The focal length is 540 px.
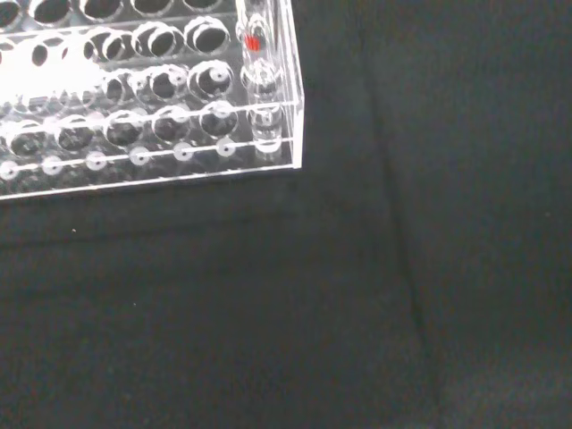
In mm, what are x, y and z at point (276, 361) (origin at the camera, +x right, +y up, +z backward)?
(-6, -73, -273)

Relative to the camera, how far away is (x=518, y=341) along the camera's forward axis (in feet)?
0.907

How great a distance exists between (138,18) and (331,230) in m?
0.145

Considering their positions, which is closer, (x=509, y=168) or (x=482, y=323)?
(x=482, y=323)

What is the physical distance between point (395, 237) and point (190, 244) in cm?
11.0

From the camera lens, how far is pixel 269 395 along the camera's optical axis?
0.877 ft

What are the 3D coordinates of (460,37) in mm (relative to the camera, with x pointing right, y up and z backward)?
(106, 109, -339)

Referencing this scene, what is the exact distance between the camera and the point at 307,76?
12.93 inches

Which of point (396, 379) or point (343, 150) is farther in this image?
point (343, 150)

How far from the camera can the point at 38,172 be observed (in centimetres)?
30.4

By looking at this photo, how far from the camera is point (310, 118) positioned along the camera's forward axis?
1.051ft

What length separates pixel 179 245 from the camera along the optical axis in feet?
0.961

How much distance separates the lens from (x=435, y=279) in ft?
0.941

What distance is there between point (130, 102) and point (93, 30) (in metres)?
0.038

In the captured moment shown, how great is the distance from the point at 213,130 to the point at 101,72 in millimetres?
61

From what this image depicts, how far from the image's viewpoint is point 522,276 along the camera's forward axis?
0.288 metres

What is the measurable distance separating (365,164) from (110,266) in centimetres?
15.0

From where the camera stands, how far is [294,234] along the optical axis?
295mm

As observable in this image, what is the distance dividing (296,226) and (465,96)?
12.9cm

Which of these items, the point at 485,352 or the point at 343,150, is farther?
the point at 343,150

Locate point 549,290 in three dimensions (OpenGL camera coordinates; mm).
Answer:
(135, -39, -285)
